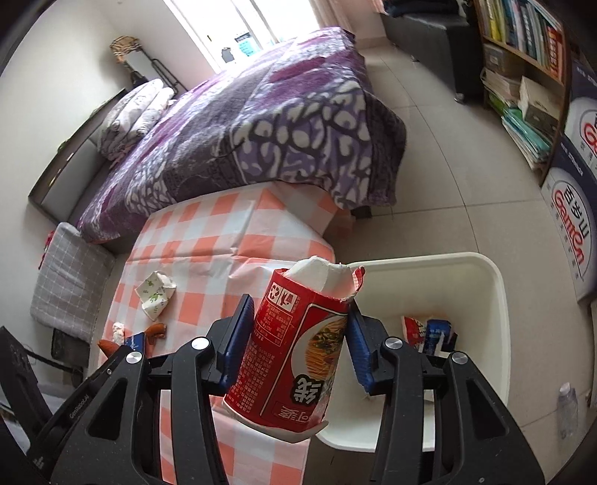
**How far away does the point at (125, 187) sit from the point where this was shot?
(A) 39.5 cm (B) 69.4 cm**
(B) 69.4 cm

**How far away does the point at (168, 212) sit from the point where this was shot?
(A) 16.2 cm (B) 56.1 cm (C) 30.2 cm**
(B) 56.1 cm

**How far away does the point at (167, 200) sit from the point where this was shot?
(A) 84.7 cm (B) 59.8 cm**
(B) 59.8 cm

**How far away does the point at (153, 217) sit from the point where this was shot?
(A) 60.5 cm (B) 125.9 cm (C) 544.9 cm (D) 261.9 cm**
(A) 60.5 cm

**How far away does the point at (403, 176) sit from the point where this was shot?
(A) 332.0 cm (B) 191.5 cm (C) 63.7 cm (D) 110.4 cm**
(C) 63.7 cm

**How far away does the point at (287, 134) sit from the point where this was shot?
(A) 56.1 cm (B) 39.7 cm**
(B) 39.7 cm

